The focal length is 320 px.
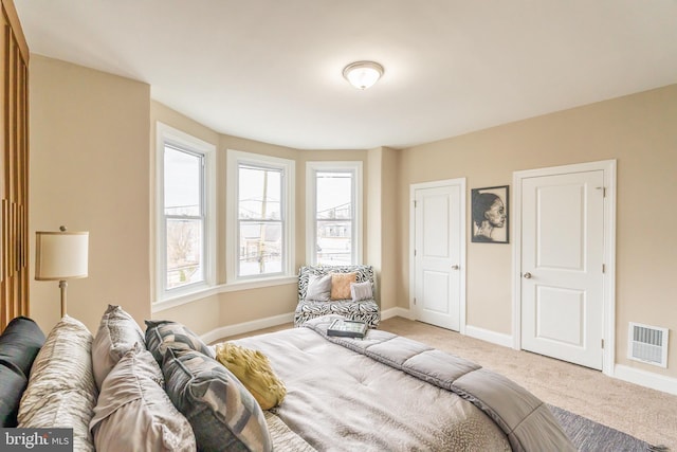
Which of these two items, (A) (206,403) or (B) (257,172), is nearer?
(A) (206,403)

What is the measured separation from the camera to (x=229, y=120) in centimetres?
353

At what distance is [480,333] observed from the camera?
396 centimetres

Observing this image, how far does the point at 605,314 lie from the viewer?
3020 millimetres

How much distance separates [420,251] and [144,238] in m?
3.47

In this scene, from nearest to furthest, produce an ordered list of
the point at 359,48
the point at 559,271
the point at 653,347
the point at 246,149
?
the point at 359,48
the point at 653,347
the point at 559,271
the point at 246,149

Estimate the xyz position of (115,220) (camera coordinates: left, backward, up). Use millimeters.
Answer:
(1738, -2488, 41)

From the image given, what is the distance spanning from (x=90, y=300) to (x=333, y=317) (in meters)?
1.83

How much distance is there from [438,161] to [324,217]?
1.84 metres

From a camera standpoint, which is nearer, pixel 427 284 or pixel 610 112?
pixel 610 112

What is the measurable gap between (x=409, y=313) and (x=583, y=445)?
110 inches

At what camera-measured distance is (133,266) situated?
2.56 meters

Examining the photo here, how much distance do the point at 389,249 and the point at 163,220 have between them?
9.99 ft

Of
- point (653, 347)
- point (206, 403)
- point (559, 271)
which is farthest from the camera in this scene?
point (559, 271)

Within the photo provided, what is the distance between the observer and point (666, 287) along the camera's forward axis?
271 cm

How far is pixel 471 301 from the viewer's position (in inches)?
160

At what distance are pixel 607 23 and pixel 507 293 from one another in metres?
2.75

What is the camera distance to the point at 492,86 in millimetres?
2695

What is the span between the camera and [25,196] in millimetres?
2105

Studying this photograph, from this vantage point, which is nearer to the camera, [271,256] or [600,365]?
[600,365]

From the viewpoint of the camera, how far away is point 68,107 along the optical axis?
90.1 inches

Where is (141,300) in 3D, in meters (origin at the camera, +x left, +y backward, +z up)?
(1.60, -2.59, -0.60)

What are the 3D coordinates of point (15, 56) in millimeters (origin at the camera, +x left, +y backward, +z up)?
(1864, -1838, 976)
